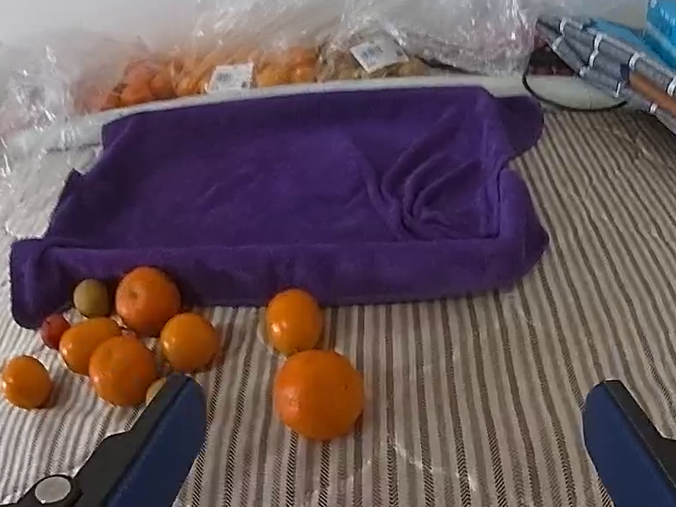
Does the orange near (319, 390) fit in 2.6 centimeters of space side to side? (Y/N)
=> N
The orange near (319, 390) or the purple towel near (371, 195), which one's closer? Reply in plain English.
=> Between the purple towel near (371, 195) and the orange near (319, 390), the one closer to the camera is the orange.
